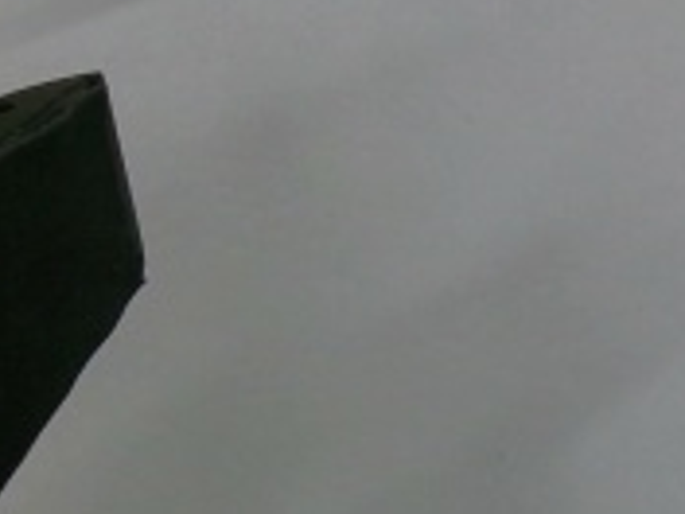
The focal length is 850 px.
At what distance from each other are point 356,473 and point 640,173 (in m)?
0.102

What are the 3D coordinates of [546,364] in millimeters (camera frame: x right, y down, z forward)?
(46, 24, 188)

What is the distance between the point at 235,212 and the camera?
0.687ft

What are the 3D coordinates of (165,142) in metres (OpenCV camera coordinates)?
(-0.043, -0.029, 0.220)

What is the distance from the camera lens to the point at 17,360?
7.7cm

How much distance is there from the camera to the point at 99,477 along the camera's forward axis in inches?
7.22

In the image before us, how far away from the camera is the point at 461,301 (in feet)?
0.642

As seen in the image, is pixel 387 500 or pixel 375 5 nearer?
pixel 387 500

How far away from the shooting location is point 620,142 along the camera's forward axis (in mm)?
214

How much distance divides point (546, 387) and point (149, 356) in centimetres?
8.6

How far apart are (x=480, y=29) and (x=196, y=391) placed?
4.84 inches

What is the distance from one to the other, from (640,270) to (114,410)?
121 mm

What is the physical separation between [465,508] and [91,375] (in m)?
0.083

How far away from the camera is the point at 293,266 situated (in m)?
0.202

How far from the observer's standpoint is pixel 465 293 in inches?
7.74

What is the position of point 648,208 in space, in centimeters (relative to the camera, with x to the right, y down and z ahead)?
(7.7, -1.2, 20.5)

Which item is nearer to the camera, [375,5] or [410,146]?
[410,146]

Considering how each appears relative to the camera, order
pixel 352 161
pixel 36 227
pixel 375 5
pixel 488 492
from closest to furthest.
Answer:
pixel 36 227 → pixel 488 492 → pixel 352 161 → pixel 375 5

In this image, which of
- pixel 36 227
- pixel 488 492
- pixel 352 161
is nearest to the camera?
pixel 36 227

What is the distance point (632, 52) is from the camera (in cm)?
22.7

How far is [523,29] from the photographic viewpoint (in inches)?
9.17

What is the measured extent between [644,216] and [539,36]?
6.3cm

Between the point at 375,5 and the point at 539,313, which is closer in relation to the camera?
the point at 539,313
